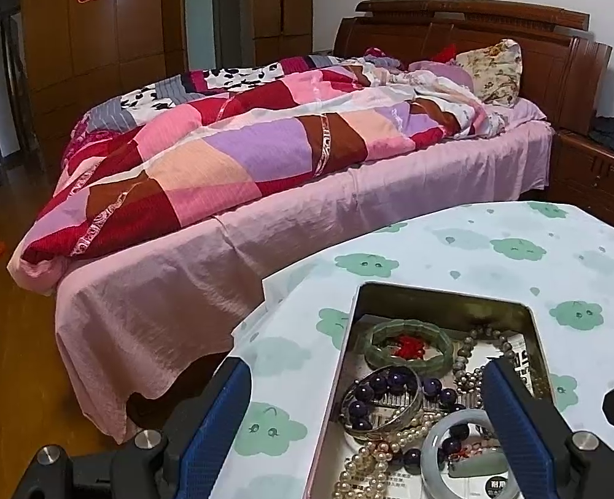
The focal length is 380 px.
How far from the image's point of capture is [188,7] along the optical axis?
10.226 ft

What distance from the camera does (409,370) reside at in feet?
0.832

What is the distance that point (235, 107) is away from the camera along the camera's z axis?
1077mm

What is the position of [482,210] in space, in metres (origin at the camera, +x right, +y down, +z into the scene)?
(0.237, -0.055, 0.473)

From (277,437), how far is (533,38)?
78.81 inches

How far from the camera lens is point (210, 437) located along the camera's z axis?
3.35 inches

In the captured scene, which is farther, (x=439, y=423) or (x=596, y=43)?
(x=596, y=43)

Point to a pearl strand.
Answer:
[364,479]

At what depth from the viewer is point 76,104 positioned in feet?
8.003

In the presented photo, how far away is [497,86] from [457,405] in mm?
1675

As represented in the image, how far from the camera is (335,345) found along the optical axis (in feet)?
0.985

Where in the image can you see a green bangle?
[408, 344]

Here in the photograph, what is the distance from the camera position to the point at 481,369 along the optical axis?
0.836 ft

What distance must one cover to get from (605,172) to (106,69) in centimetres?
330.4

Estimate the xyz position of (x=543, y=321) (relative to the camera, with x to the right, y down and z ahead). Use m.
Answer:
(0.224, 0.069, 0.306)

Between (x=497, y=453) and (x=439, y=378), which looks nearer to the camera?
(x=497, y=453)

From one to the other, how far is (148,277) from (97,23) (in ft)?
8.850

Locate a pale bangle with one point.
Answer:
(468, 463)

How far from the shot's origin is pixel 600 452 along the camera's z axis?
0.056 m

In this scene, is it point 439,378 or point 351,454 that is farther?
point 439,378
